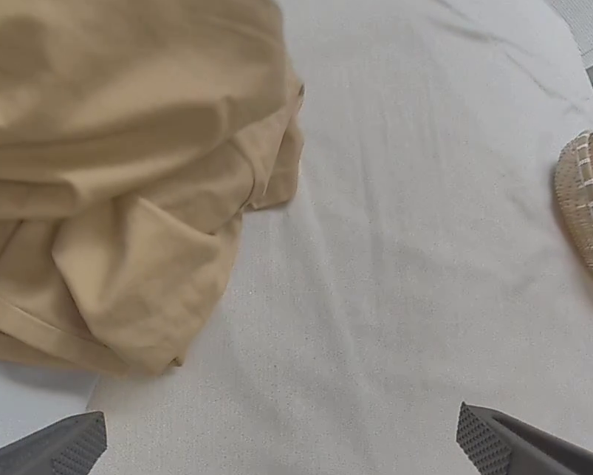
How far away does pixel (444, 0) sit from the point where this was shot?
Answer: I'd say 55.3 centimeters.
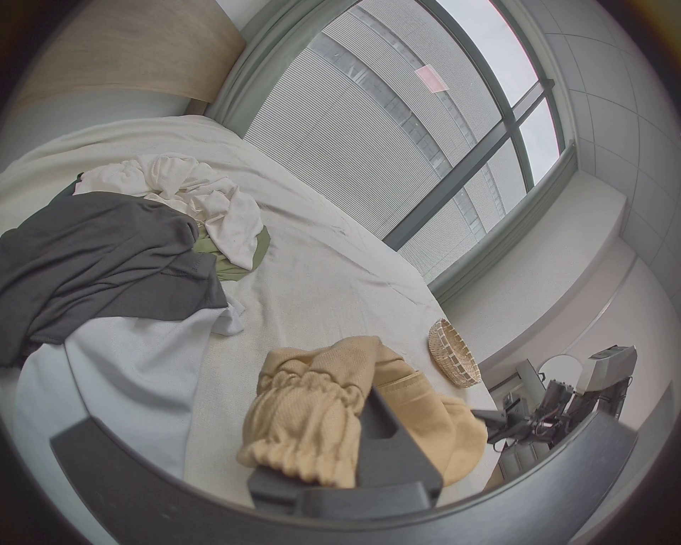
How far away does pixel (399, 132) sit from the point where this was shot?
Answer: I'd say 102.3 centimeters.
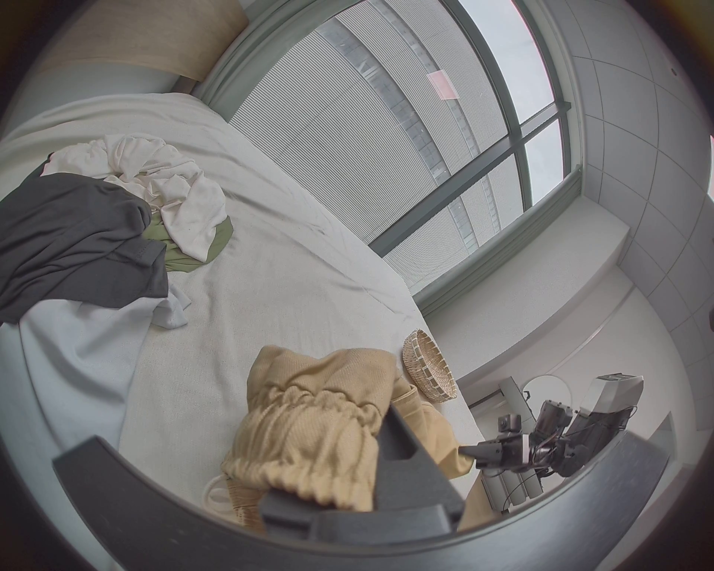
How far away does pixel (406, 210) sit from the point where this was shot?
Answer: I'd say 143.9 centimeters.
